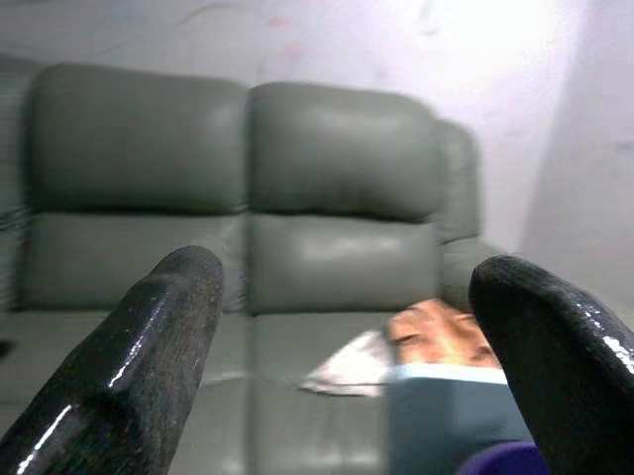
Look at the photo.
Q1. What's the depth of the point at (144, 396) in this frame?
(A) 1.5 cm
(B) 0.8 cm
(C) 3.1 cm
(D) 6.1 cm
A1. (D) 6.1 cm

Q2. Which object lies further away from the lens, the point at (337, 418) or the point at (82, 287)?
(A) the point at (337, 418)
(B) the point at (82, 287)
A2. (B) the point at (82, 287)

Q3. For this image, determine the depth of the point at (25, 186).
(A) 134.4 cm
(B) 206.6 cm
(C) 87.4 cm
A3. (C) 87.4 cm

Q4. What's the camera depth reading for the point at (171, 277)?
(A) 15.9 cm
(B) 32.6 cm
(C) 3.8 cm
(D) 7.8 cm
A4. (D) 7.8 cm

Q5. Estimate the distance that separates the point at (144, 396) and the point at (25, 186).
(A) 157.8 cm
(B) 370.3 cm
(C) 241.8 cm
(D) 103.0 cm
A5. (D) 103.0 cm

Q6. Judge whether the point at (175, 445) lies more than 17 cm away from the camera.
(A) No
(B) Yes
A6. (A) No

Q7. From where this photo was taken, how far away is the point at (126, 301)?
(A) 7.1 cm
(B) 14.2 cm
A7. (A) 7.1 cm

Q8. Work out how far the point at (171, 277) is from the point at (175, 445).
(A) 6.3 cm
(B) 12.2 cm
(C) 3.3 cm
A8. (C) 3.3 cm

